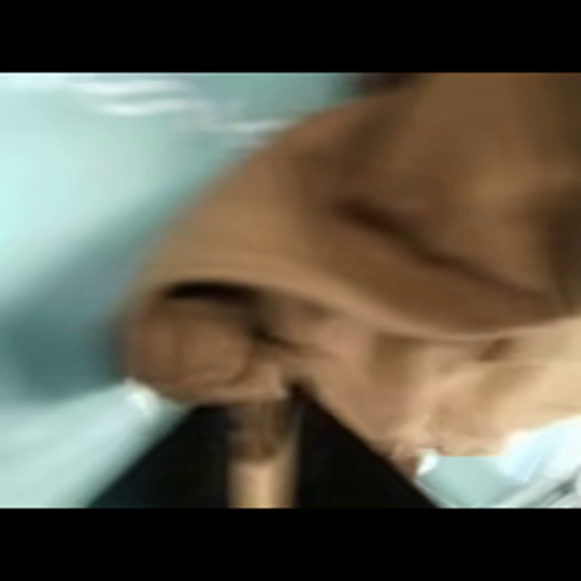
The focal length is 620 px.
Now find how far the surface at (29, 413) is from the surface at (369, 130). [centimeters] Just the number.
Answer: 11.0
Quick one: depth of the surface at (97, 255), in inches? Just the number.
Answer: 5.4
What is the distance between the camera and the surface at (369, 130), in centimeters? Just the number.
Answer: 16.4
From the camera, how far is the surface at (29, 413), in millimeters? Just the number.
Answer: 146
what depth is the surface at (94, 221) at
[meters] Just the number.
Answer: 0.132
